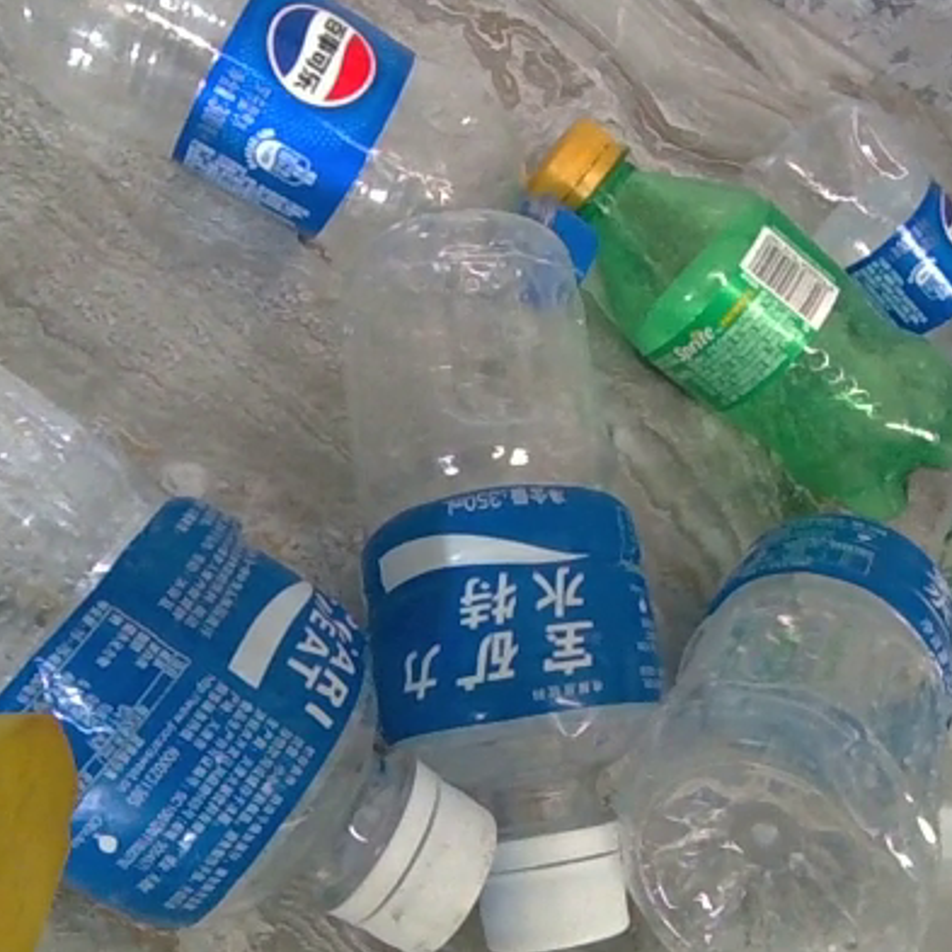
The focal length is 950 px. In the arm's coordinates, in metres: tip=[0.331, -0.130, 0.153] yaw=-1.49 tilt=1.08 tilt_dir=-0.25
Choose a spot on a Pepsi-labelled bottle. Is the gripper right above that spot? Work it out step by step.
Pepsi-labelled bottle: at (265, 78)
Spot straight below the gripper: (287, 842)
Offset right in the picture ~ -0.029 m
Offset up in the picture ~ 0.164 m
Picture right, in the arm's axes = (cos(yaw), sin(yaw)) = (cos(-1.49), sin(-1.49)) = (0.081, -0.997)
Picture up, in the arm's axes = (-sin(yaw), cos(yaw)) = (0.997, 0.081)
Move = offset right * picture right + offset up * picture up = -0.029 * (0.081, -0.997) + 0.164 * (0.997, 0.081) = (0.161, 0.042) m
New position = tip + move = (0.331, -0.130) + (0.161, 0.042) = (0.492, -0.088) m
Length of the move = sqrt(0.161**2 + 0.042**2) = 0.166 m
Lined up (within 0.02 m)? 0.166 >= 0.02, so no
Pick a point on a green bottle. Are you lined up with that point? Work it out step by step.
Green bottle: at (773, 308)
Spot straight below the gripper: (287, 842)
Offset right in the picture ~ 0.124 m
Offset up in the picture ~ 0.152 m
Picture right, in the arm's axes = (cos(yaw), sin(yaw)) = (cos(-1.49), sin(-1.49)) = (0.081, -0.997)
Picture up, in the arm's axes = (-sin(yaw), cos(yaw)) = (0.997, 0.081)
Move = offset right * picture right + offset up * picture up = 0.124 * (0.081, -0.997) + 0.152 * (0.997, 0.081) = (0.162, -0.111) m
New position = tip + move = (0.331, -0.130) + (0.162, -0.111) = (0.493, -0.241) m
Length of the move = sqrt(0.162**2 + (-0.111)**2) = 0.196 m
Lined up (within 0.02 m)? 0.196 >= 0.02, so no
